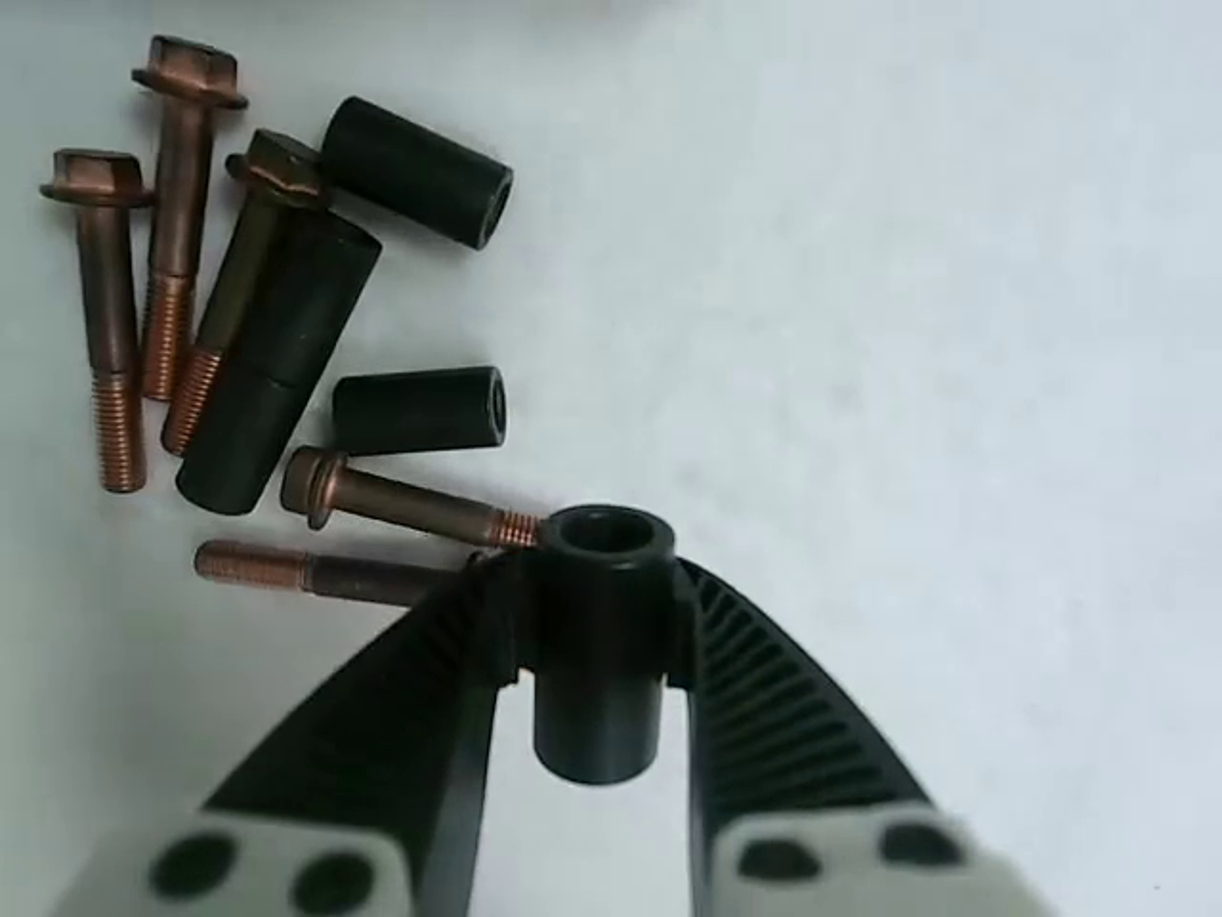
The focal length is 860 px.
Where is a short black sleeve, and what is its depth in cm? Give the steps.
Pixel: (598, 671)
Edge pixels: (611, 507), (611, 784)
Span in pixels = 784 - 507 = 277 px
Physical span ≈ 4.1 cm
Depth = focal length · physical span / span in pixels = 860 · 4.1 / 277 = 12.7 cm
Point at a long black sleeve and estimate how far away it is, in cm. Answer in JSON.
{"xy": [277, 362], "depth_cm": 17.5}
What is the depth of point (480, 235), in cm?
16.9
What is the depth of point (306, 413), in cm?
19.3
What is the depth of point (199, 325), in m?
0.182
